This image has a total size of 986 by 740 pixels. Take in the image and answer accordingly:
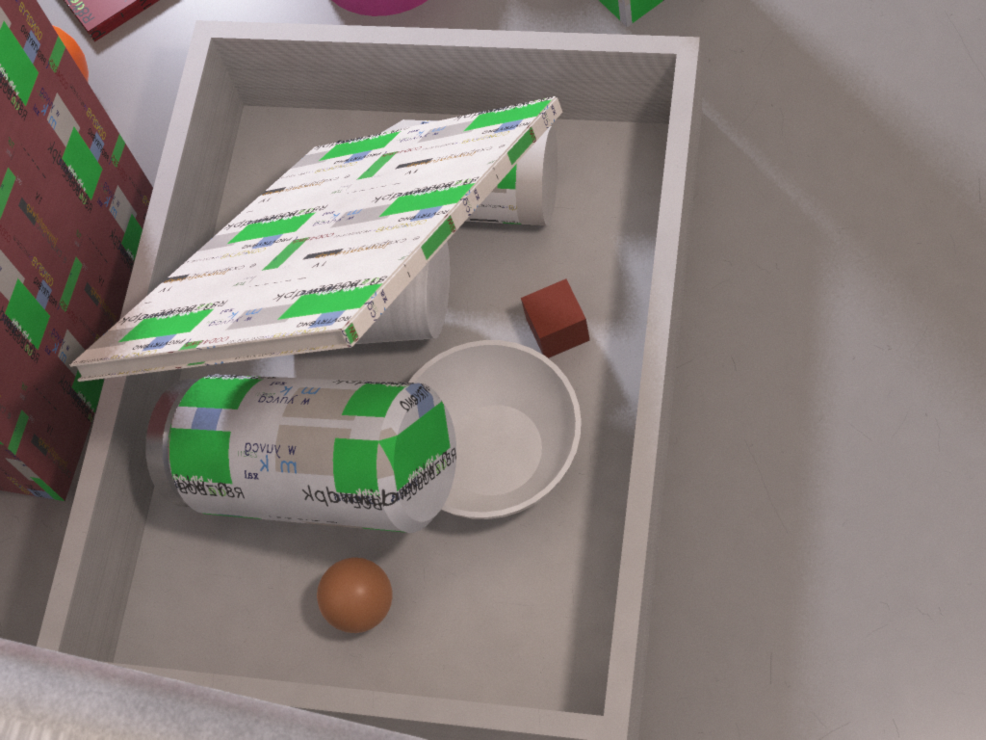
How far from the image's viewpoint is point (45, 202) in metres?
0.862

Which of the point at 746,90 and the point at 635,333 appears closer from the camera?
the point at 635,333

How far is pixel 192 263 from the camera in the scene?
83.4 centimetres

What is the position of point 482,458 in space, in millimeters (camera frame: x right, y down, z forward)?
(-6, 49, 902)

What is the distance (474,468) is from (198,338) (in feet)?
0.717

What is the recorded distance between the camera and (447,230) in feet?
2.476

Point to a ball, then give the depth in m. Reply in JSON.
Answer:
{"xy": [354, 594], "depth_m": 0.843}

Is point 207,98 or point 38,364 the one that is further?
point 207,98

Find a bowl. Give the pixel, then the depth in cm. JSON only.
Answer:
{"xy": [504, 425], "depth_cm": 90.9}

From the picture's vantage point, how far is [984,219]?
930mm

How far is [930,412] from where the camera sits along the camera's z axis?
88.6 centimetres

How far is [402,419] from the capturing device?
31.42 inches

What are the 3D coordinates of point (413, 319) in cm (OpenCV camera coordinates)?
(-4.3, -2.8, 88.6)

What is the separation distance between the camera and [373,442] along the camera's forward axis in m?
0.791

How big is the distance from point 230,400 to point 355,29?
24.9cm

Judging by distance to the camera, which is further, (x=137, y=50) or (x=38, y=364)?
(x=137, y=50)

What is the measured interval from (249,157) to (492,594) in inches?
12.82

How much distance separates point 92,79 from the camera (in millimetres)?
1058

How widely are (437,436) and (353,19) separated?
0.346m
